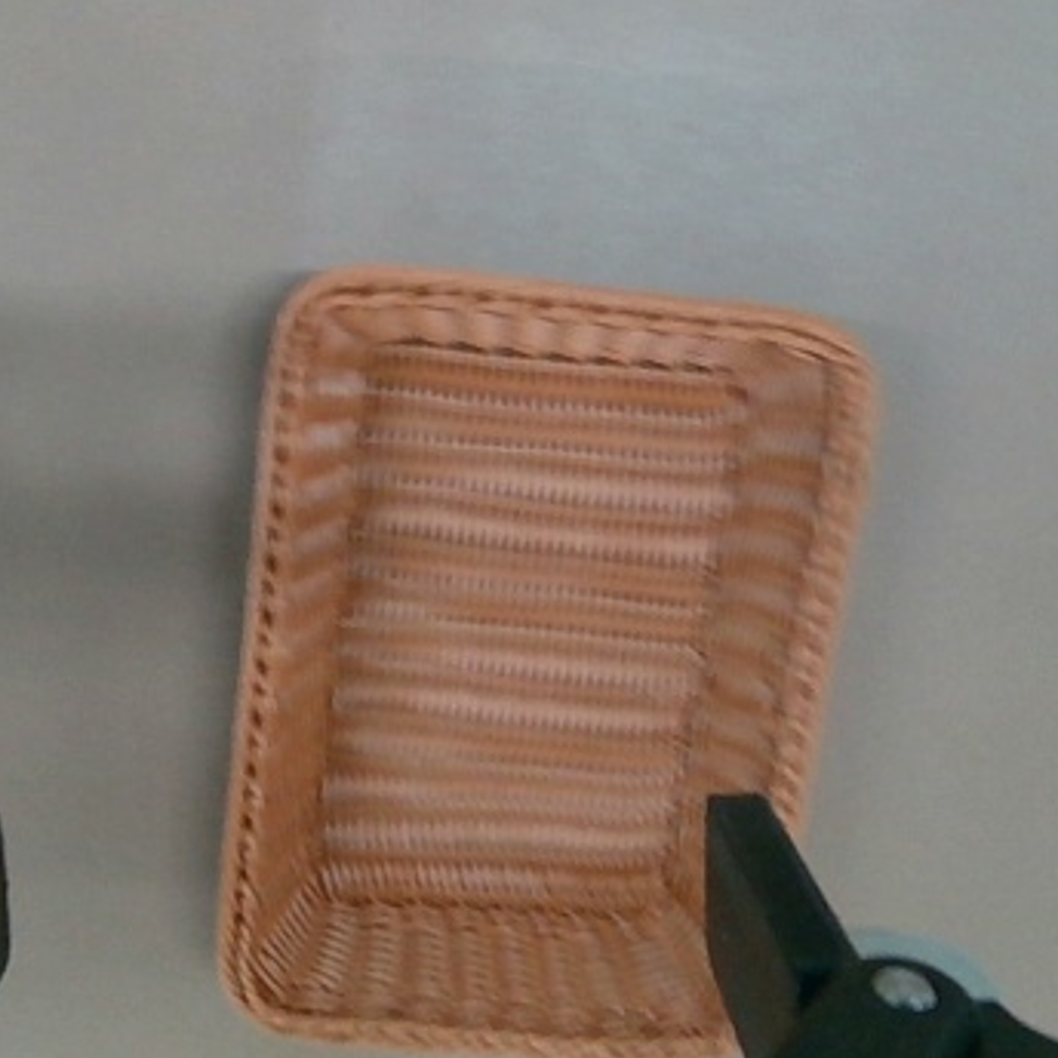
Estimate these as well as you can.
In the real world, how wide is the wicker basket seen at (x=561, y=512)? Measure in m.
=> 0.244 m or so.
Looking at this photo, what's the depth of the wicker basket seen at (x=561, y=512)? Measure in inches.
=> Estimated at 21.5 in.
